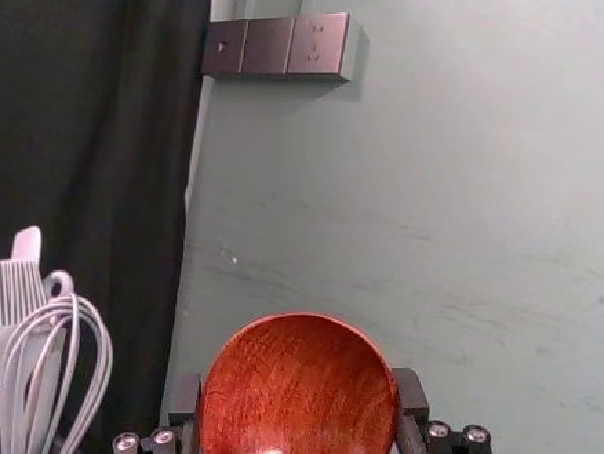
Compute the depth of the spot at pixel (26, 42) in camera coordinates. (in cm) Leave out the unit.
72.1
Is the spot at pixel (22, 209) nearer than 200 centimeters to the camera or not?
yes
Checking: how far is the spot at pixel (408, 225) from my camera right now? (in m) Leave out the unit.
0.720
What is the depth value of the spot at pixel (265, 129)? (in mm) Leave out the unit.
845
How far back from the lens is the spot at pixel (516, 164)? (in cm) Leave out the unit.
65.4
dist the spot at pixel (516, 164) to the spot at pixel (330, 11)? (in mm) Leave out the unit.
348
